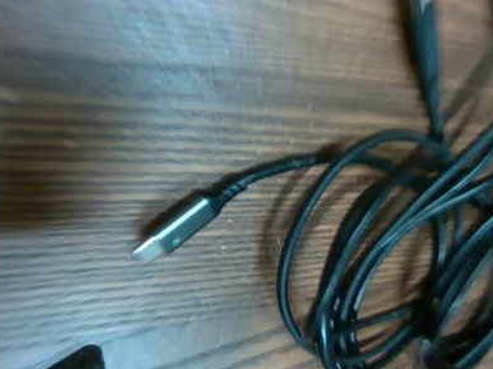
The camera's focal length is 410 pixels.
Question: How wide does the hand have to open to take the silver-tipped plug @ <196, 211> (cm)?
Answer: 1.2 centimeters wide.

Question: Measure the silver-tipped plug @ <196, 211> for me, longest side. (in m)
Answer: 0.033 meters, roughly.

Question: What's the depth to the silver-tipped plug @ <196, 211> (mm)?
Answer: The depth is 141 millimeters.

